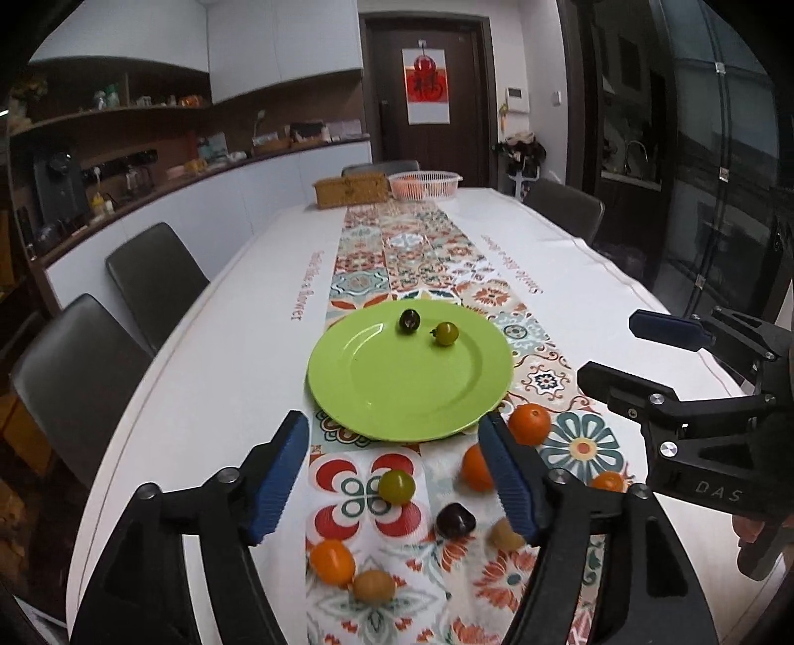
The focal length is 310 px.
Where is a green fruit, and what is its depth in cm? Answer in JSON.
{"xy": [398, 486], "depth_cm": 21.1}
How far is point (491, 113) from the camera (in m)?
1.79
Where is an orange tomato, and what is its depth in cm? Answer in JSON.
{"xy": [332, 560], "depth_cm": 16.0}
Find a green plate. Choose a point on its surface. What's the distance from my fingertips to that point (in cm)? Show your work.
Where the fingertips would meet: pixel (393, 416), depth ≈ 13.1 cm
Green plate: pixel (381, 381), depth ≈ 32.3 cm
Forward = object depth - fingertip depth = 32.3 - 13.1 = 19.2 cm
Right of the fingertips ≈ -1.2 cm
Down from the fingertips ≈ 1.3 cm
Total distance = √(forward² + right² + down²) = √(19.2² + (-1.2)² + 1.3²) = 19.3 cm
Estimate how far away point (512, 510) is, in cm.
7.7
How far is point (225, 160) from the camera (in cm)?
167.8
